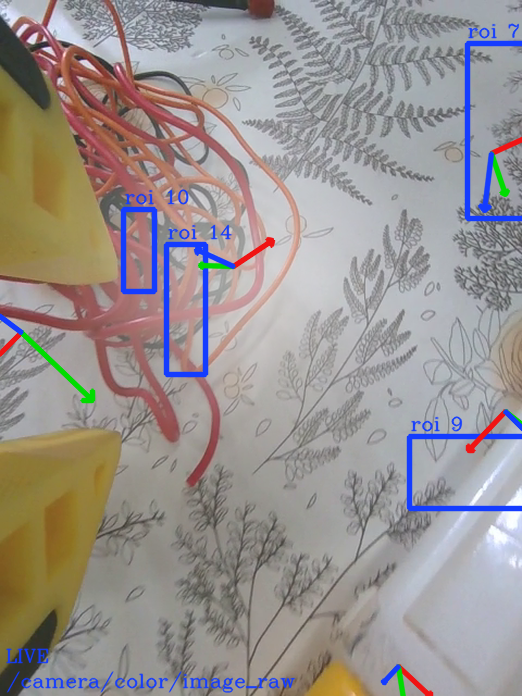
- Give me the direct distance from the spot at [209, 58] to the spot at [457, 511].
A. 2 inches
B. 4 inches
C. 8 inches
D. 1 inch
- C. 8 inches
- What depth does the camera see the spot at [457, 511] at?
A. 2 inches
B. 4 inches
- B. 4 inches
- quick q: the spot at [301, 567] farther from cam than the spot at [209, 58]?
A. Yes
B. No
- B. No
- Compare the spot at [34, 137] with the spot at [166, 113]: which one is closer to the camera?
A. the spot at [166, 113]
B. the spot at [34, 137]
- B. the spot at [34, 137]
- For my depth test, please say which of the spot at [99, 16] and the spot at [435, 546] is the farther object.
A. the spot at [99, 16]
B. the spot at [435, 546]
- A. the spot at [99, 16]
